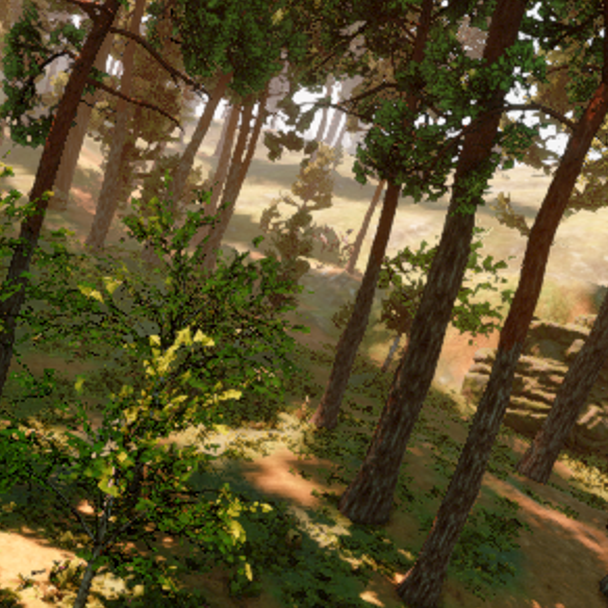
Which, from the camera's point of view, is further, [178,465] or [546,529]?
[546,529]

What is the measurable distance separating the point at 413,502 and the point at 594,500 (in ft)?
40.0

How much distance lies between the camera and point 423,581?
14801 millimetres

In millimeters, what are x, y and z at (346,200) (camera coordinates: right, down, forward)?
(4160, -11222, 74904)

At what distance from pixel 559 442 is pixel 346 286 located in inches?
931

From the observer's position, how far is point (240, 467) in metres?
19.0

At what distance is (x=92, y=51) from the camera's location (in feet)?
53.2

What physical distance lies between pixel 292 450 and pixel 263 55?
1151 centimetres

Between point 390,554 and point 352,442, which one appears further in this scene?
point 352,442

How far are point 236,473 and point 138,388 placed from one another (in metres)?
7.90

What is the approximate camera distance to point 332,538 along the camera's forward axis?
53.8 ft

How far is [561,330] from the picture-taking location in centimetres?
3634

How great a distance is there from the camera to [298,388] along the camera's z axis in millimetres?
28412

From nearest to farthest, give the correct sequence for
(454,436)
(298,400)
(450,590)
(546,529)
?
(450,590)
(546,529)
(298,400)
(454,436)

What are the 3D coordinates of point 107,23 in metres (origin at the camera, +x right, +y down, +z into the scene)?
(-4.79, -6.70, 15.62)

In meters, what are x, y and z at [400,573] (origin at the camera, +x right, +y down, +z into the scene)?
(2.16, 6.35, 15.96)

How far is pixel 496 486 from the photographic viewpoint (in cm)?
2321

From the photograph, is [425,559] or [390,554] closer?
[425,559]

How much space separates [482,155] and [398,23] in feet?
24.0

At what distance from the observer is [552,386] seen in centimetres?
3552

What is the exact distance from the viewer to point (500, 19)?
1657 cm

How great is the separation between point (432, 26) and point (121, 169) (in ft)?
76.3

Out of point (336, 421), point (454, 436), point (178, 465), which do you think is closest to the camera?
point (178, 465)
